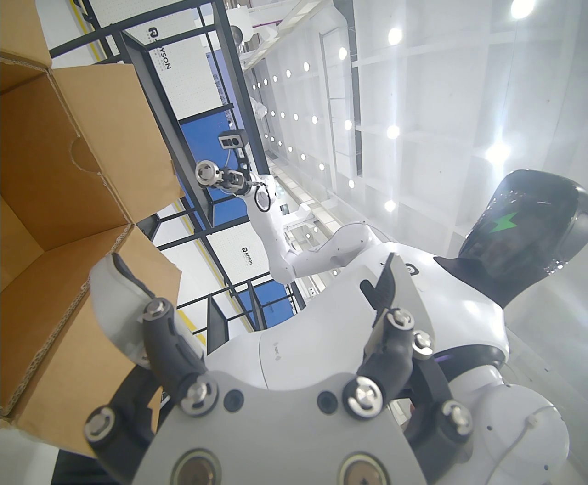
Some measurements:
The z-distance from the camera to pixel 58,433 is 127 mm.
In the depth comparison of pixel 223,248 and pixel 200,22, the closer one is pixel 200,22.
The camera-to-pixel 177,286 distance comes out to 387 mm.
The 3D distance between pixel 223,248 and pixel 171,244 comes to 2453 mm.
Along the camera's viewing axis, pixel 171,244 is 1040 mm out.
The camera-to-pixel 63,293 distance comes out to 218 mm.
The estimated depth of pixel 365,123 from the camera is 4608 mm.
